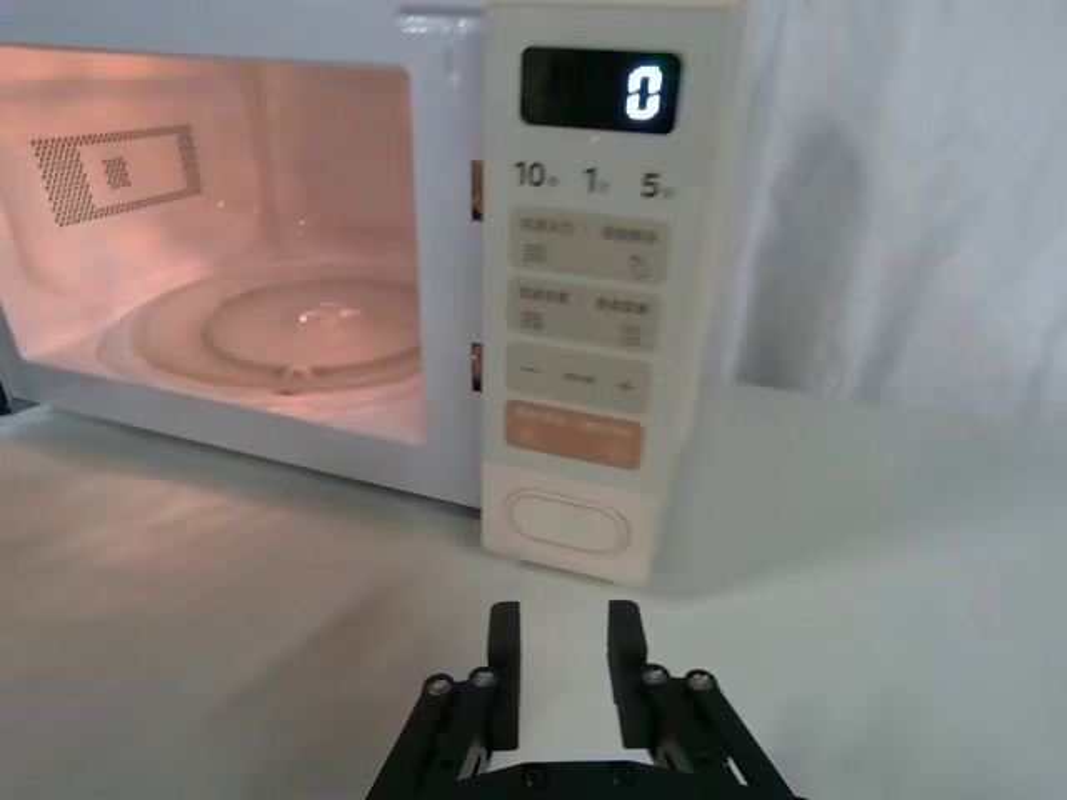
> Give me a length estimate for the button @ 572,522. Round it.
2 inches
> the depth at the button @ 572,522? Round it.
12 inches
